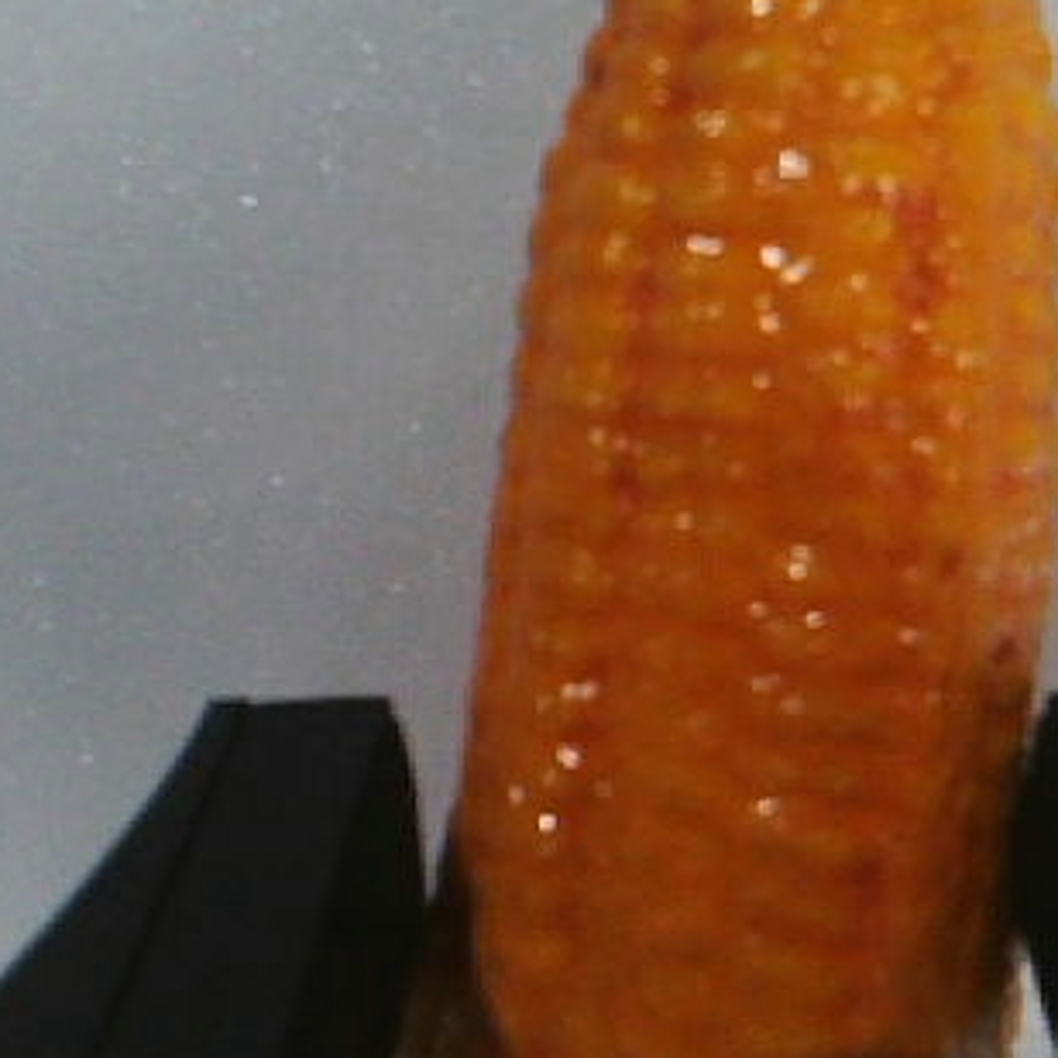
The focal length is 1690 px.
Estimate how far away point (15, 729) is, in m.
0.153
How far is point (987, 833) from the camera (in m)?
0.108
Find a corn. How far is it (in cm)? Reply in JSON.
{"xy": [733, 1011], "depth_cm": 10.0}
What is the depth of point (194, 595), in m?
0.151
